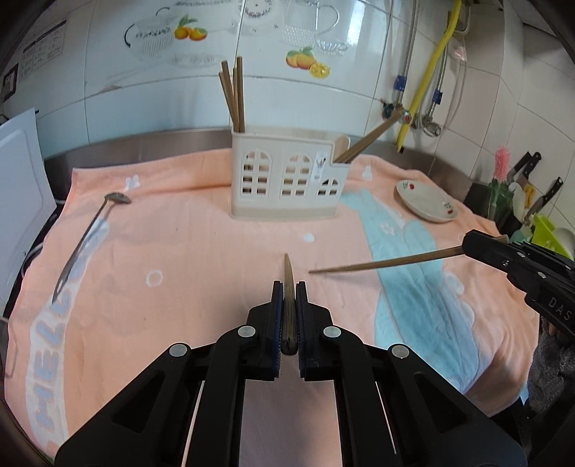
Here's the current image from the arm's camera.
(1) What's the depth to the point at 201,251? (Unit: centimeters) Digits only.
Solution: 28.8
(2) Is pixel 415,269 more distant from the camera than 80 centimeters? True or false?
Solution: false
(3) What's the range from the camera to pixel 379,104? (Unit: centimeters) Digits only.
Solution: 45.5
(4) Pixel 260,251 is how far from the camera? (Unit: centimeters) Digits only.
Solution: 30.8
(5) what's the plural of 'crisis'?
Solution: crises
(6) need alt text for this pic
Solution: A black-gloved hand or gripper holds a long thin stick over a peach and blue patterned surface in a kitchen-like space with white tiles.
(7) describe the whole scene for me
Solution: A peach and light blue patterned surface with small white marks runs back to a white tiled wall with fruit pictures on it. A white slotted container with long wooden-looking pieces stands near the wall, and metal utensils hang to its right. Black tripod-like legs are in the foreground, and a black-gloved hand or gripper reaches in from the right with a long thin stick.
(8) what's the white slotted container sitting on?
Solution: It's sitting on the peach and light blue patterned surface, near the tiled wall.
